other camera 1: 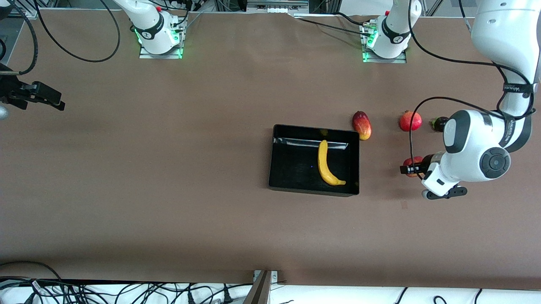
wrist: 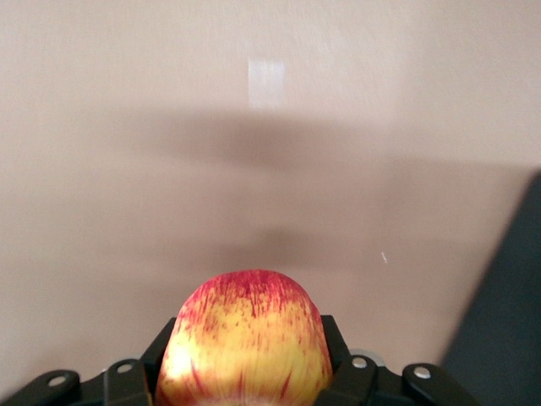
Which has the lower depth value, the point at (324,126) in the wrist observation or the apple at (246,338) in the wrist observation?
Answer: The apple at (246,338) in the wrist observation.
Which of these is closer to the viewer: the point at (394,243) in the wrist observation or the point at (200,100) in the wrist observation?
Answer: The point at (200,100) in the wrist observation.
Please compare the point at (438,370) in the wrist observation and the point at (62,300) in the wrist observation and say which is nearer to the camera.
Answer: The point at (438,370) in the wrist observation.
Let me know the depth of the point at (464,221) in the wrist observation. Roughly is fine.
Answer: Approx. 25 centimetres.
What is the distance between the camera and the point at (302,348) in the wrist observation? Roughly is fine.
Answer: Approx. 11 centimetres.
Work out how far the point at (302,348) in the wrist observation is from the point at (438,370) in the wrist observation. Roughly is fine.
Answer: Approx. 4 centimetres.
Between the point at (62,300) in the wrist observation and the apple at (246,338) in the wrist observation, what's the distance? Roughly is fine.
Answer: Approx. 25 centimetres.
